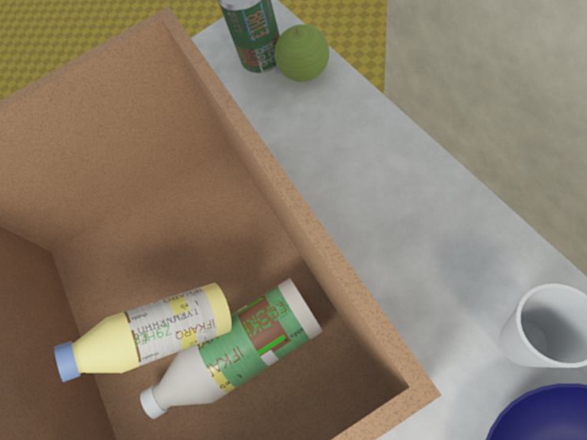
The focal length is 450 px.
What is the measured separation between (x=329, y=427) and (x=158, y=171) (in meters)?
0.366

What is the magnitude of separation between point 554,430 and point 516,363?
6.3 centimetres

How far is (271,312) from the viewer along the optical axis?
1.451 feet

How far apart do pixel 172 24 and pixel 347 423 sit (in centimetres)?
42.2

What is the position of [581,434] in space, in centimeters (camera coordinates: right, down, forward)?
(26.5, 19.7, 41.4)

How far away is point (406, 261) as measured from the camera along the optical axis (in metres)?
0.510

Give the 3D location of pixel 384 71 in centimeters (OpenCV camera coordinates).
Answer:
(33.3, -54.6, 163.4)

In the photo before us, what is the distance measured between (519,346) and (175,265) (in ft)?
1.255

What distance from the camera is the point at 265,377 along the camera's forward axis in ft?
1.580

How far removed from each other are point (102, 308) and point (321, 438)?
300 millimetres

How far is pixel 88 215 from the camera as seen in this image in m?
0.572

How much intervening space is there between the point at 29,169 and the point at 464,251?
1.574 ft

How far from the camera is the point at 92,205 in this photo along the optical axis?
56.0 centimetres

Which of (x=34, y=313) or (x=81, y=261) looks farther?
(x=81, y=261)

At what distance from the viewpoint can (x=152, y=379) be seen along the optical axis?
1.644ft

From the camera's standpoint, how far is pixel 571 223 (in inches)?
34.96

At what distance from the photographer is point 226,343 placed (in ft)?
1.433

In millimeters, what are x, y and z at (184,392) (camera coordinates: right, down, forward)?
(-106, 168, 436)

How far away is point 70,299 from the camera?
1.828ft
